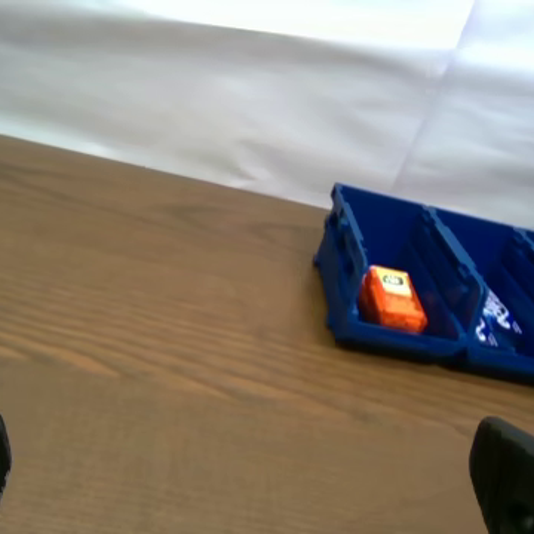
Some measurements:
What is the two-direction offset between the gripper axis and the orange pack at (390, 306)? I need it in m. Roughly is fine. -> Shift 0.11 meters to the right and 0.12 meters down.
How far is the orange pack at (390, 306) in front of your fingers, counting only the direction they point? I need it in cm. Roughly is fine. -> Estimated 27 centimeters.
